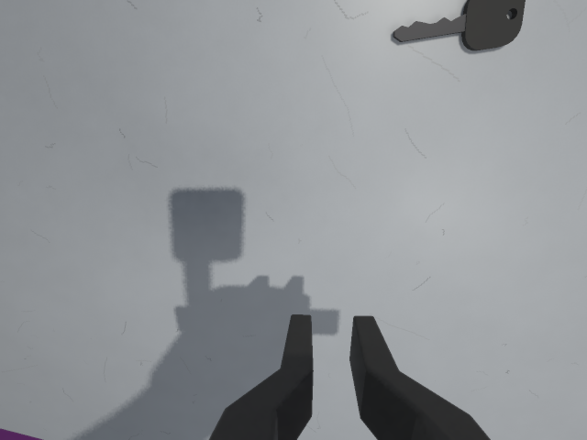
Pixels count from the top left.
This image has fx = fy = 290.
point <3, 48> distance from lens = 13.5 cm
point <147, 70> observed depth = 13.5 cm
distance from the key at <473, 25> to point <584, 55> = 5.3 cm
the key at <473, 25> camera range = 12.0 cm
